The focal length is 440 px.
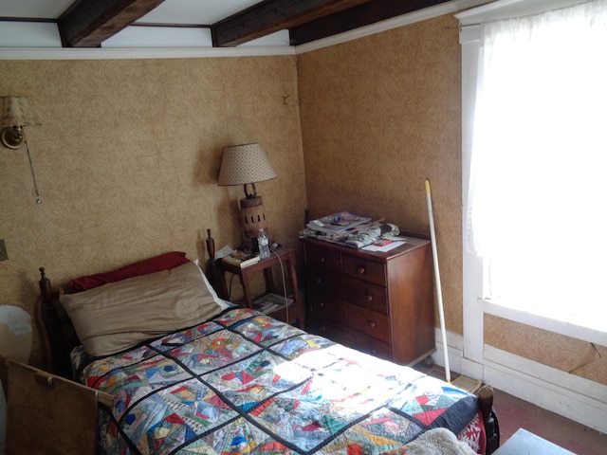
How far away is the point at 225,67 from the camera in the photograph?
9.88ft

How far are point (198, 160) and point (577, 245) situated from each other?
224 cm

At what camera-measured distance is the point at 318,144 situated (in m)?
3.38

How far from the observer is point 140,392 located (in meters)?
1.87

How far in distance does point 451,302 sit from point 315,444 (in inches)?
60.1

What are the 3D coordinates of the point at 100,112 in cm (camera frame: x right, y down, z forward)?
(-118, -67, 256)

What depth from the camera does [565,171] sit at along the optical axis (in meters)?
2.04

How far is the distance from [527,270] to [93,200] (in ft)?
8.01

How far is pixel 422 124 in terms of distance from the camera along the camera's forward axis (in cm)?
263

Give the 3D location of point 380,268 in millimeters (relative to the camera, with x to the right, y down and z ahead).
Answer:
(442, 236, 2527)

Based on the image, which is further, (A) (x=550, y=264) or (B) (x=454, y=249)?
(B) (x=454, y=249)

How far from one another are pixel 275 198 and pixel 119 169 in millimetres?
1162

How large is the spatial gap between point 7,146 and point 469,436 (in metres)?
2.51

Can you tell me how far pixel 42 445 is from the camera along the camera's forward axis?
6.73 ft

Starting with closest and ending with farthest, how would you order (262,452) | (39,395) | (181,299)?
(262,452) < (39,395) < (181,299)

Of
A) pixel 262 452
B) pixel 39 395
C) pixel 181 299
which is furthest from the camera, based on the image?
pixel 181 299

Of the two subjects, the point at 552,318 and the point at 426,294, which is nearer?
the point at 552,318

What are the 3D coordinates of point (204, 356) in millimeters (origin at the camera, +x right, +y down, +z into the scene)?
(-484, 633, 2160)

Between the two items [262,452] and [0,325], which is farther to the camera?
[0,325]

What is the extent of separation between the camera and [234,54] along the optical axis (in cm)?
303

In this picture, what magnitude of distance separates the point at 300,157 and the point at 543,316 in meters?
2.04

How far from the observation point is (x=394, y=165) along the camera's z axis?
2.86 metres

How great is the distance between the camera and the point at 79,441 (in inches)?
75.5
